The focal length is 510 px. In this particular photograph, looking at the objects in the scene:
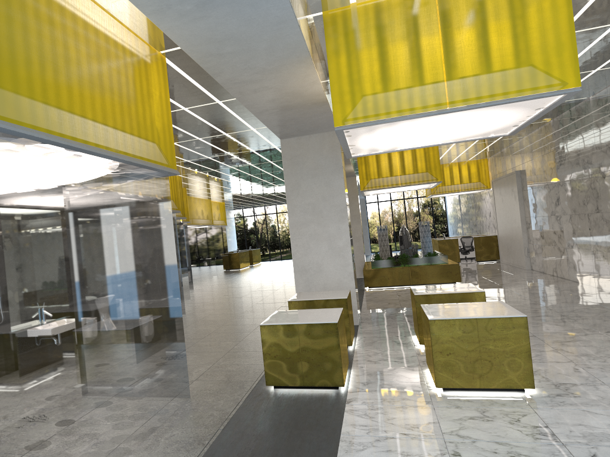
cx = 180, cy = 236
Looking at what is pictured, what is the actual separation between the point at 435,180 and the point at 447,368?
14.5m

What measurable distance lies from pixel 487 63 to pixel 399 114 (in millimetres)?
1251

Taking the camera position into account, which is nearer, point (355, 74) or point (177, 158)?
point (355, 74)

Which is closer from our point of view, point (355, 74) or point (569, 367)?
point (355, 74)

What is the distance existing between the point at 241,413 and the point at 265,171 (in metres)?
19.4

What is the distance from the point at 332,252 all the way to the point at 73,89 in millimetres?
10018

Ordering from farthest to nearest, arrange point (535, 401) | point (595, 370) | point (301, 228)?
point (301, 228) > point (595, 370) > point (535, 401)

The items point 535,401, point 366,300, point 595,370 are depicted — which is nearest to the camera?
point 535,401

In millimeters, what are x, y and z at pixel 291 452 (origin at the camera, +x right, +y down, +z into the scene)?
(1326, 2626, 6166)

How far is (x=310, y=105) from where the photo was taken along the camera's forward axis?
11.0 metres

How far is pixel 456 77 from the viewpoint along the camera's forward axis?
7033 millimetres

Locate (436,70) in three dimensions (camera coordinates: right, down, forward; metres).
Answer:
(3.58, -2.32, 7.11)

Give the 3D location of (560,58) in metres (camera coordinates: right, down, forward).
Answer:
(4.94, -2.31, 6.60)

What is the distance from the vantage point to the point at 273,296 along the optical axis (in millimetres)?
22209

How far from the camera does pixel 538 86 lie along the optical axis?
6.70m

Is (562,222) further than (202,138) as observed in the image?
Yes

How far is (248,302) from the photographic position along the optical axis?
2097cm

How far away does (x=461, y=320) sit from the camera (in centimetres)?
759

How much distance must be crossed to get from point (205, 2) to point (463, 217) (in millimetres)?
39970

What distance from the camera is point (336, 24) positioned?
7581mm

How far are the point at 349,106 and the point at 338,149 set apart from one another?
670 cm

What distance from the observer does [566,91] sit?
659 centimetres

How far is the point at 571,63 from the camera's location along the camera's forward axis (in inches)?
258
